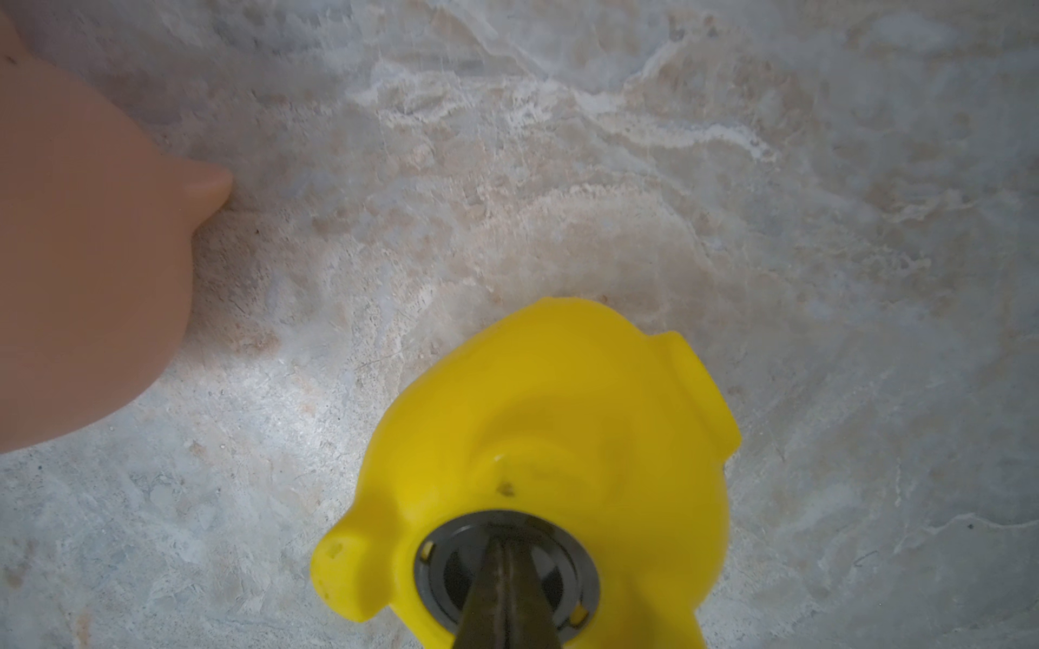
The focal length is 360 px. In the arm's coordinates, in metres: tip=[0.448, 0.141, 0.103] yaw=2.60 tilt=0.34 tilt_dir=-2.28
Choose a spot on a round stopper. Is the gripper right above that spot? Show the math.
Round stopper: at (444, 573)
Going straight down, the gripper lands at: (494, 425)
Error right in the image ≈ -0.016 m
Error up in the image ≈ -0.004 m
Image right, in the arm's axes = (cos(yaw), sin(yaw)) = (cos(2.60), sin(2.60)) = (-0.857, 0.516)
Image up, in the arm's axes = (-sin(yaw), cos(yaw)) = (-0.516, -0.857)
Move = error right * image right + error up * image up = -0.016 * (-0.857, 0.516) + (-0.004) * (-0.516, -0.857) = (0.016, -0.005) m
Target = tip + move = (0.448, 0.141) + (0.016, -0.005) = (0.464, 0.136) m
Distance to move = sqrt(0.016^2 + (-0.005)^2) = 0.017 m
Lined up (within 0.02 m)? 0.017 < 0.02, so yes
